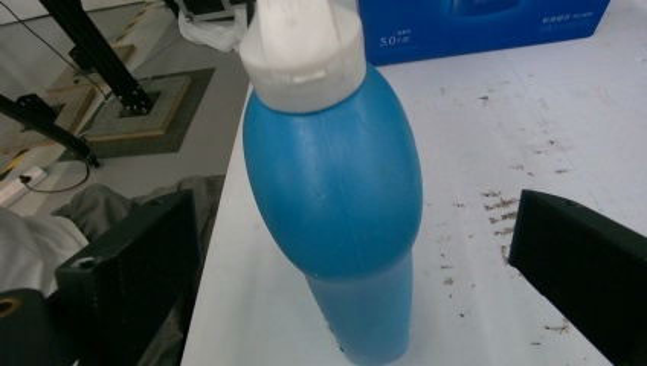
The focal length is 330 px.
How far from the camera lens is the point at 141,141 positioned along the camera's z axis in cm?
143.3

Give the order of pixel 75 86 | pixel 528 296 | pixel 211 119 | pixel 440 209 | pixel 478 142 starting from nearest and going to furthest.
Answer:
pixel 528 296, pixel 440 209, pixel 478 142, pixel 211 119, pixel 75 86

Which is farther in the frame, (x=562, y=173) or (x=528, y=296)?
(x=562, y=173)

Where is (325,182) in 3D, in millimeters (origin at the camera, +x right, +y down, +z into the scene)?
(1, 0, 86)

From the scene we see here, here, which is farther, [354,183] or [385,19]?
[385,19]

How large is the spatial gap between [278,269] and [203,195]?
0.747 ft

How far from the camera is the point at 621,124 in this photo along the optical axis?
27.5 centimetres

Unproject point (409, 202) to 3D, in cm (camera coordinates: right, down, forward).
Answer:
(2.5, 0.5, 9.6)

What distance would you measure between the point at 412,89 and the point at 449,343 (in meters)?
0.249

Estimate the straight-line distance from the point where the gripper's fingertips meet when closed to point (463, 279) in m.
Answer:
0.149

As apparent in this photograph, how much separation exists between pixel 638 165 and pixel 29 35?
3.259 metres

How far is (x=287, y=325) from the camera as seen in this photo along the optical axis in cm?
22.3

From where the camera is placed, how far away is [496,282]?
0.216 m

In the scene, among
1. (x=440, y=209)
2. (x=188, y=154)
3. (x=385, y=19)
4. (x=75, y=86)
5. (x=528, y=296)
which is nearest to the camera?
(x=528, y=296)

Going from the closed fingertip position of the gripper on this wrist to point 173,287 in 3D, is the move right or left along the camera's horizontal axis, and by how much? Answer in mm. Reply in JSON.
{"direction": "left", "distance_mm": 44}

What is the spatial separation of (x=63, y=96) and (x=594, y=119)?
2.164 m

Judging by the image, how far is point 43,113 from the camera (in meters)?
1.575

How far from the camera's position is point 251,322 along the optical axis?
22.9 cm

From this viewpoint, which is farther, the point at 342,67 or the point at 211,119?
the point at 211,119

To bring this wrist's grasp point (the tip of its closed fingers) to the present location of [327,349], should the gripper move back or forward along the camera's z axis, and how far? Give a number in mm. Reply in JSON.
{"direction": "forward", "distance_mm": 97}

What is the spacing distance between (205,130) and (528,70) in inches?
50.34

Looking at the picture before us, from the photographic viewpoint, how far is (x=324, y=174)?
0.283 ft

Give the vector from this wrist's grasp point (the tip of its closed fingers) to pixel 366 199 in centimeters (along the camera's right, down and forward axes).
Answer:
(0.3, -0.4, -2.4)

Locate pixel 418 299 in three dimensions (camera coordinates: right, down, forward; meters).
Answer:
(0.064, 0.077, 0.218)

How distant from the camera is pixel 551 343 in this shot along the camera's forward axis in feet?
0.622

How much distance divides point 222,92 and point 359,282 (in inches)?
62.08

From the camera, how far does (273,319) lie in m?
0.228
